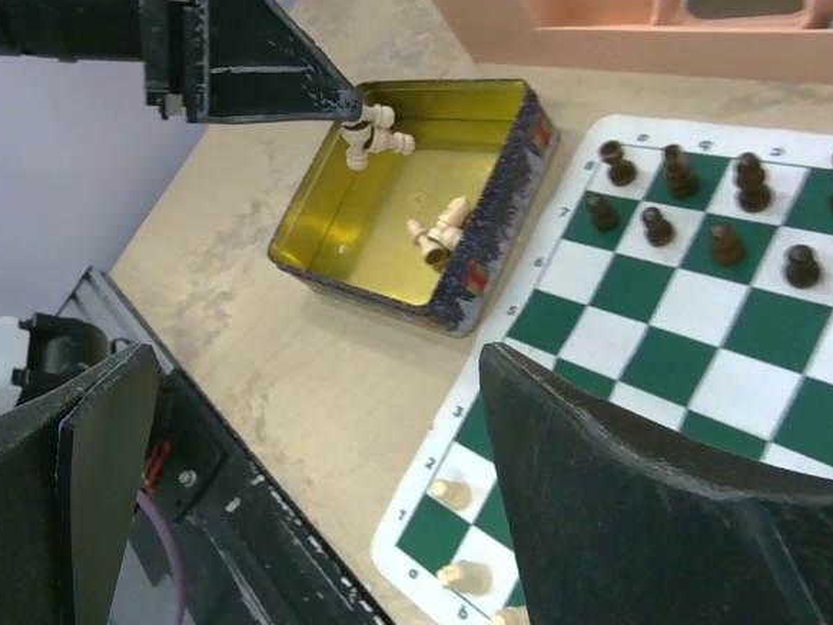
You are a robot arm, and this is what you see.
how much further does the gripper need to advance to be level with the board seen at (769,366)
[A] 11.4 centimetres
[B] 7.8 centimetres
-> B
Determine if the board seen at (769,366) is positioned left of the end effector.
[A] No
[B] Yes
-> A
